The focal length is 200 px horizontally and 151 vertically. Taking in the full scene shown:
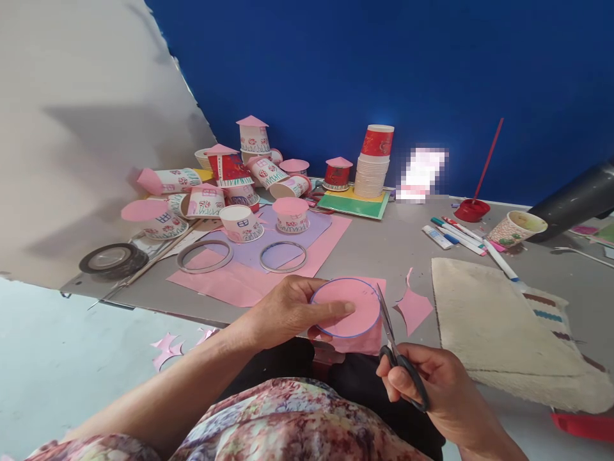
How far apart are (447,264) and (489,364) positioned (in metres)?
0.185

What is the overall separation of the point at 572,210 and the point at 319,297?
48.4 centimetres

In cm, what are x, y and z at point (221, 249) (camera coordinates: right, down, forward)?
(-15.0, 4.5, 40.1)

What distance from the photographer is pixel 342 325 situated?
20.2 centimetres

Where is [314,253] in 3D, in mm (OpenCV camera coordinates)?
(16, 58, 385)

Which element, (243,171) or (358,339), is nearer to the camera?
(358,339)

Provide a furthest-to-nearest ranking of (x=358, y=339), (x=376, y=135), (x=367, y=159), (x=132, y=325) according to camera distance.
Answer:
1. (x=132, y=325)
2. (x=367, y=159)
3. (x=376, y=135)
4. (x=358, y=339)

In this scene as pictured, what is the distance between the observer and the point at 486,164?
0.376 m

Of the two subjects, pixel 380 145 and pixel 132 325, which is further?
pixel 132 325

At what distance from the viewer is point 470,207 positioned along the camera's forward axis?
0.427 metres

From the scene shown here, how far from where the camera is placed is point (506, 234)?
0.340m

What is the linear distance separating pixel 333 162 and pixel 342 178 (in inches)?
2.11

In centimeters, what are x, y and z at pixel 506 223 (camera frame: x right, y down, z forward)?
(38.4, -1.8, 33.6)

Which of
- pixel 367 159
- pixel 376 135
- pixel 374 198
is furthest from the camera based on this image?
pixel 374 198

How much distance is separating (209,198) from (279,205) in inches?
5.23

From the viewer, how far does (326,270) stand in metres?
0.355

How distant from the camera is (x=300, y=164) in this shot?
1.703ft

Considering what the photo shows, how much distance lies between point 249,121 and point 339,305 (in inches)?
19.63

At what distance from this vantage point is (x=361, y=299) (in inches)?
8.28

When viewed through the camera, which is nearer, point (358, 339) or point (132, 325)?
point (358, 339)

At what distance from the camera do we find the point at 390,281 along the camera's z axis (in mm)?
325

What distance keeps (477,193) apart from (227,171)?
1.771ft

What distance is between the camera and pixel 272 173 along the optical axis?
45.2 centimetres
